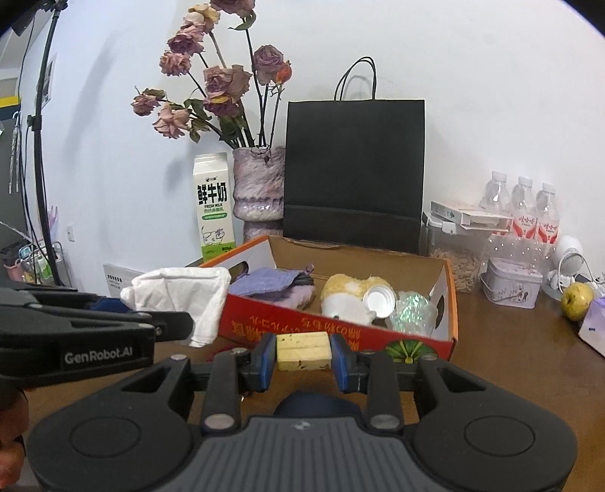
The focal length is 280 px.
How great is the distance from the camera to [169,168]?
2.362 feet

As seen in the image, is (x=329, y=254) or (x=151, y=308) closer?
(x=151, y=308)

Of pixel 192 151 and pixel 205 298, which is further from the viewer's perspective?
pixel 192 151

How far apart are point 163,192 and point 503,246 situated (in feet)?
2.926

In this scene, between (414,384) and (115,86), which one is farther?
(115,86)

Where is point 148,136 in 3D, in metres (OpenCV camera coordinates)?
(-0.485, -0.426, 0.707)

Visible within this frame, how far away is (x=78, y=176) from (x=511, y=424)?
4.830 feet

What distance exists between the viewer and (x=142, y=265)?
0.912 m

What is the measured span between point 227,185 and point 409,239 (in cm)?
34.8

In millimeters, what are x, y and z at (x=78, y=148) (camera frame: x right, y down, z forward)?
(-1022, -563, 867)

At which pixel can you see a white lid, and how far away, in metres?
(379, 299), 0.332 metres

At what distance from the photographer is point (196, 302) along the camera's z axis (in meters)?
0.180

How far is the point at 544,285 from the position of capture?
43.2 centimetres

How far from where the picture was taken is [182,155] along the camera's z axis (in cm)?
68.8

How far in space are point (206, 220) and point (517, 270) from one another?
1.906 feet

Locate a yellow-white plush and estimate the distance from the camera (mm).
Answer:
[352,295], 334 mm

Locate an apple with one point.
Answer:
(577, 301)

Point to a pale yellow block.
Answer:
(303, 351)

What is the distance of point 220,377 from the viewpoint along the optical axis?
0.078m

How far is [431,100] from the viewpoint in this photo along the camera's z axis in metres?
0.433

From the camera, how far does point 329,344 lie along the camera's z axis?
4.95 inches
